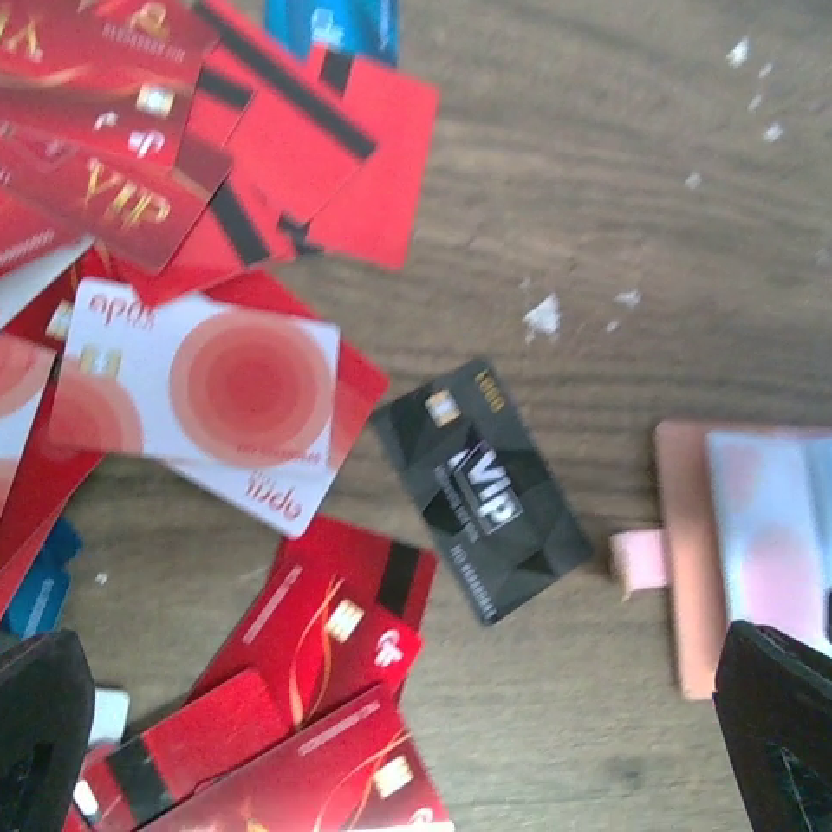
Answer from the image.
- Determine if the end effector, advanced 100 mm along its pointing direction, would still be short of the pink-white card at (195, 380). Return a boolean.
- true
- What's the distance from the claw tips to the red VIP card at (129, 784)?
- 139 mm
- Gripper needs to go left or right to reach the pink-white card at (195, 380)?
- left
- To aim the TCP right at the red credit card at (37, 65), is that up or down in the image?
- up
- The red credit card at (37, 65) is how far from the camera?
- 223 mm
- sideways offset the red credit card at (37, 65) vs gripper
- left: 121 mm
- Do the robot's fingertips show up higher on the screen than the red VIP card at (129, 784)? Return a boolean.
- true
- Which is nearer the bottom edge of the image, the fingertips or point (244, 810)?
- point (244, 810)
